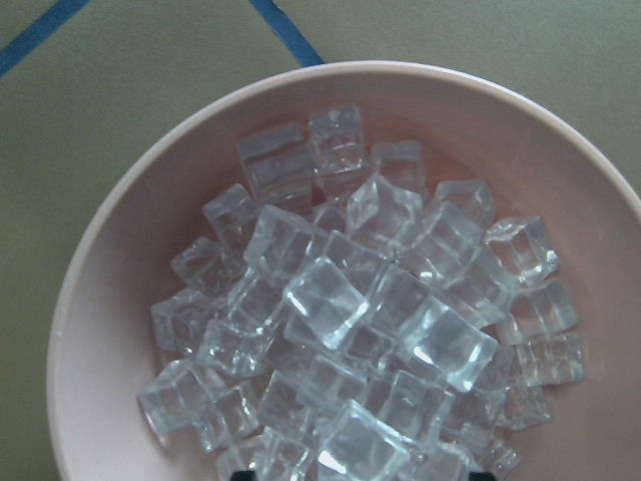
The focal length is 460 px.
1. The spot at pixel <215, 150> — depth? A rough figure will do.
Roughly 16 centimeters from the viewpoint.
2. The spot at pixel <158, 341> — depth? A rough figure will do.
Roughly 19 centimeters from the viewpoint.
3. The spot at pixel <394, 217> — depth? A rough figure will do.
Roughly 17 centimeters from the viewpoint.
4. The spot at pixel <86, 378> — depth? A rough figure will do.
Roughly 15 centimeters from the viewpoint.
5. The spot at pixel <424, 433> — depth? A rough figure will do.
Roughly 18 centimeters from the viewpoint.
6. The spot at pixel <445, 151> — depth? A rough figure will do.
Roughly 19 centimeters from the viewpoint.
